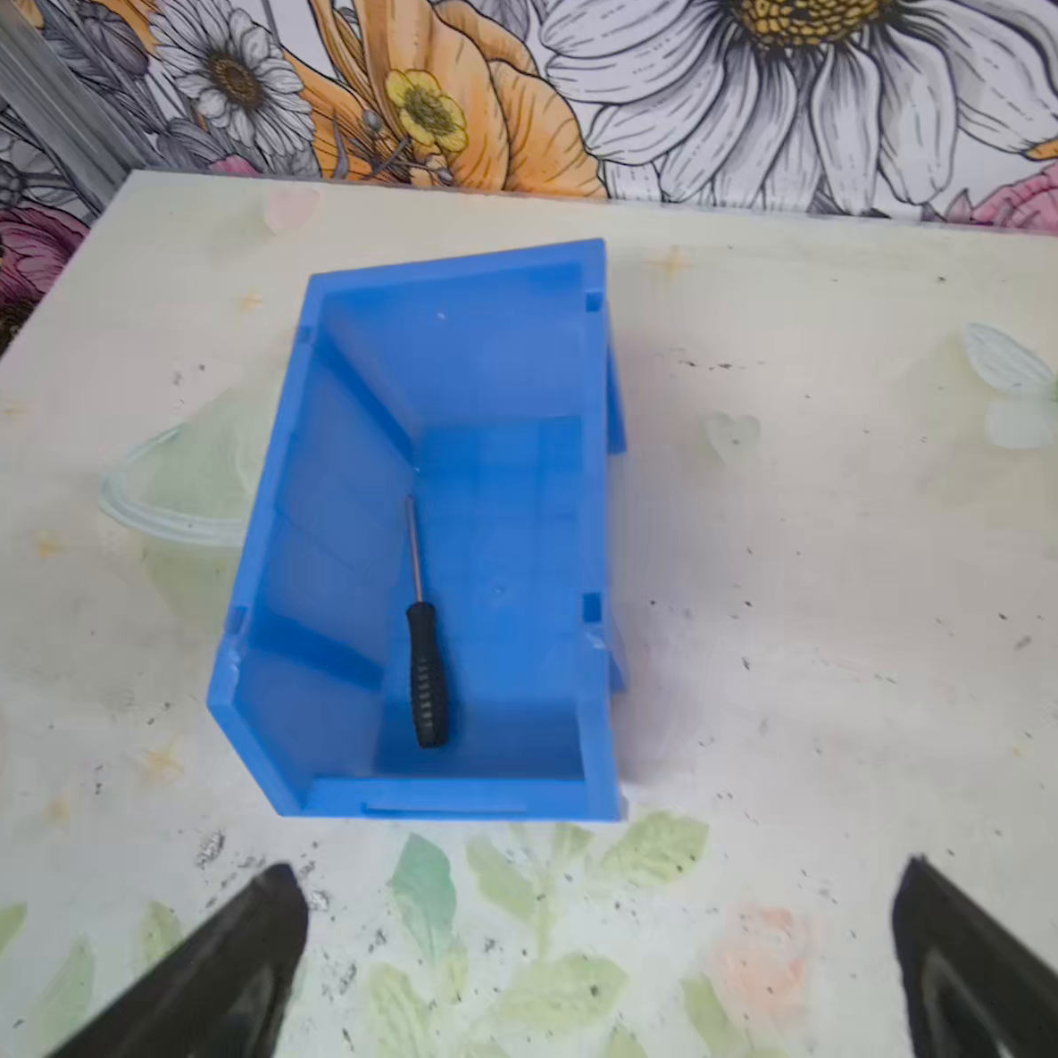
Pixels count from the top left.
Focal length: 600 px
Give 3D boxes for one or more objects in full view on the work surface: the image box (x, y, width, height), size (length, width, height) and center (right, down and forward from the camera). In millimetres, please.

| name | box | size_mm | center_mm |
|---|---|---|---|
| blue plastic bin | [208, 241, 416, 580] | [230, 152, 112] | [-26, 8, 301] |

